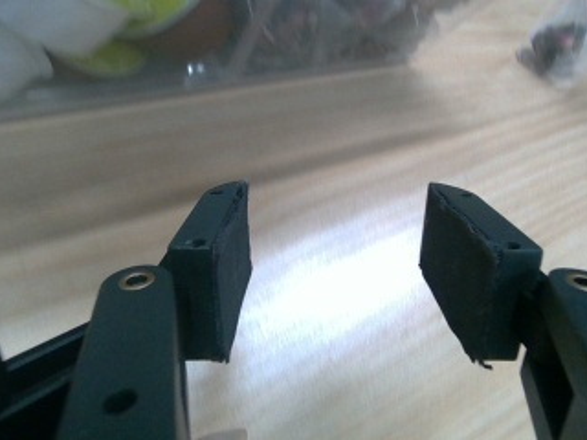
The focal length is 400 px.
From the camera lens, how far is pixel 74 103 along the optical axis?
0.177 m

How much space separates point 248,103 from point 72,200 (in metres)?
0.095

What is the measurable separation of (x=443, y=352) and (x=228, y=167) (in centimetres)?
11.6

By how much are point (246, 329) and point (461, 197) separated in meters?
0.084

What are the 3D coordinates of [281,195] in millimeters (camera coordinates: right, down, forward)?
(-5, -11, 174)

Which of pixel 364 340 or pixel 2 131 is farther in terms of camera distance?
pixel 2 131

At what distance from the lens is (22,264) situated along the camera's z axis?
0.453 ft

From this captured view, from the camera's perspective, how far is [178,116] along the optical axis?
19.1 centimetres

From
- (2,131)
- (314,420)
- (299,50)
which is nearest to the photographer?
(314,420)

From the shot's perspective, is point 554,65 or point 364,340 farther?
point 554,65

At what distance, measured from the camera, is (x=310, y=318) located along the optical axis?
0.475ft

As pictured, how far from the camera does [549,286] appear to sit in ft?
0.227

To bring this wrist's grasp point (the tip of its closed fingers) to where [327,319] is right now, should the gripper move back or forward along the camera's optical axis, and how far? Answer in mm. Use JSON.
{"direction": "forward", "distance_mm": 34}

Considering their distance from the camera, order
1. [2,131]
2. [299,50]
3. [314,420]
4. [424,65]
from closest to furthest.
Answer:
[314,420] < [2,131] < [299,50] < [424,65]

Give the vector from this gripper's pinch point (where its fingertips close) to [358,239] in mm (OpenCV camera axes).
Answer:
(13, 6, 57)

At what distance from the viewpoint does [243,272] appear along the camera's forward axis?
0.098 meters

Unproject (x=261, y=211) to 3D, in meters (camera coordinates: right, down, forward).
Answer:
(-0.013, -0.003, 0.168)

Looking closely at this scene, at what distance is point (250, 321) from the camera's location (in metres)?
0.140

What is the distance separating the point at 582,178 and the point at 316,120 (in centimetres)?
15.8

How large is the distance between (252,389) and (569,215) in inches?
7.20

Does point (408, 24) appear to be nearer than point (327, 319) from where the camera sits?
No

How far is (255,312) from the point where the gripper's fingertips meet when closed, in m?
0.052

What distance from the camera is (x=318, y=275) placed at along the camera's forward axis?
0.155 m

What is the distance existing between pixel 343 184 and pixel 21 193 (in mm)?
130

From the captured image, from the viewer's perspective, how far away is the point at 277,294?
5.82 inches

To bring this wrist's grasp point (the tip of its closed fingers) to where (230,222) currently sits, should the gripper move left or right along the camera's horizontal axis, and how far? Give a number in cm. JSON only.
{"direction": "left", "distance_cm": 2.9}

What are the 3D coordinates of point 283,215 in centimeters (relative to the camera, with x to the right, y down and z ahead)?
(-0.4, -0.2, 16.9)
